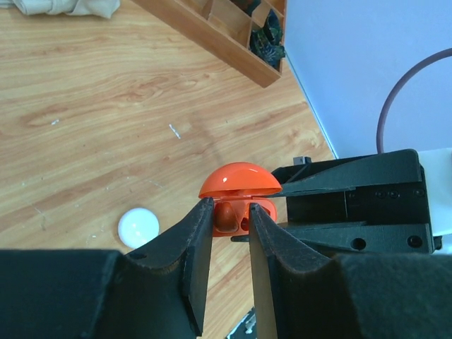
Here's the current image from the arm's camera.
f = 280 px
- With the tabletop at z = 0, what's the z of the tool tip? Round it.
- 24 cm
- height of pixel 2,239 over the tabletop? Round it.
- 0 cm
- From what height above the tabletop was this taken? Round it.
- 35 cm
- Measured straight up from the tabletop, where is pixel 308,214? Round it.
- 21 cm
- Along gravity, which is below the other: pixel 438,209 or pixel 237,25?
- pixel 237,25
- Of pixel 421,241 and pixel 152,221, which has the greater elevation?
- pixel 421,241
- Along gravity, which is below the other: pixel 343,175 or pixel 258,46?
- pixel 258,46
